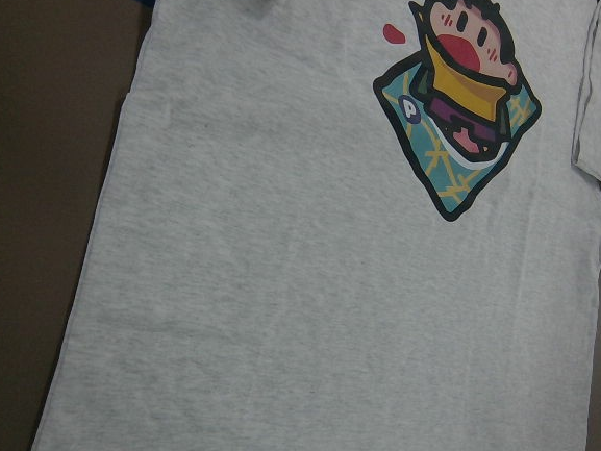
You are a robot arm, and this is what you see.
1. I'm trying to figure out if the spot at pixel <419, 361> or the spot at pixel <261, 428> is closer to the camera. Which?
The spot at pixel <261, 428>, it seems.
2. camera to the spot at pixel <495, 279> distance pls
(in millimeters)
The spot at pixel <495, 279> sits about 442 millimeters away.
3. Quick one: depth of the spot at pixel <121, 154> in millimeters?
I'd estimate 267 millimeters.
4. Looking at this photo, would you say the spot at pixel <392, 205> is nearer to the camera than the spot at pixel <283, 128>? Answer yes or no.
No
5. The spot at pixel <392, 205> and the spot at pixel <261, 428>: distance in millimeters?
Close to 186 millimeters.
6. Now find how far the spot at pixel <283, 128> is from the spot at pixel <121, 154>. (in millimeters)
Close to 107 millimeters.
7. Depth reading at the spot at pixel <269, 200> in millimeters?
It's about 317 millimeters away.
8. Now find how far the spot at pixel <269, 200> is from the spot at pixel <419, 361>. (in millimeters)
About 185 millimeters, straight-line.
